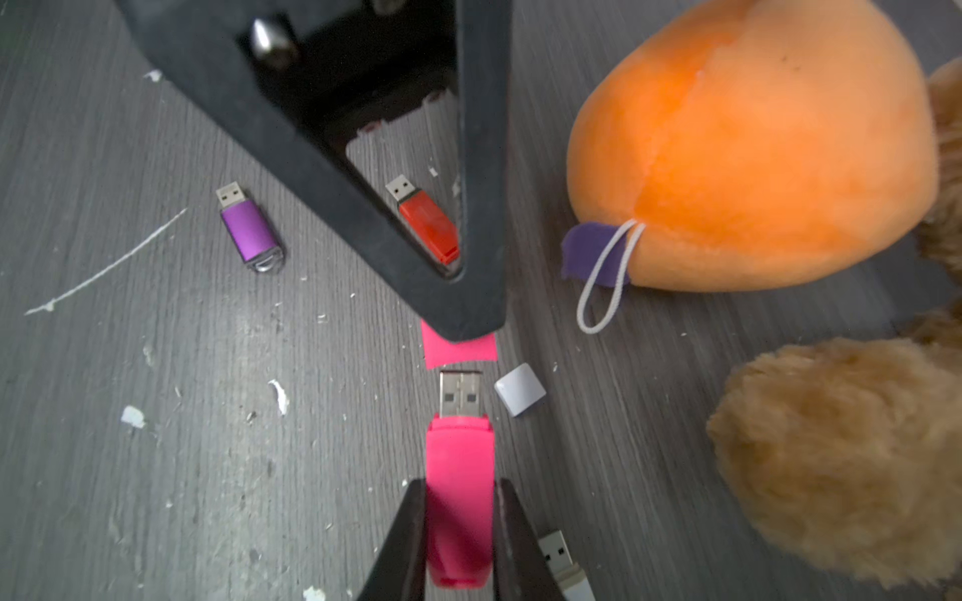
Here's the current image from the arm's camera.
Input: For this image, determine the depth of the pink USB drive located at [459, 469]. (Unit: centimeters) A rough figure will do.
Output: 9
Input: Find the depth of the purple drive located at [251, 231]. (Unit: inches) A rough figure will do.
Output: 7
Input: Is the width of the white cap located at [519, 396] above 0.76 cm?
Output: yep
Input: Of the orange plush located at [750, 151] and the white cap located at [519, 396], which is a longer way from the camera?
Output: white cap
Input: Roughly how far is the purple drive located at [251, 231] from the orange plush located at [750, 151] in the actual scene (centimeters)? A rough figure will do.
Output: 20
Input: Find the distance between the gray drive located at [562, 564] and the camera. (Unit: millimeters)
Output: 133
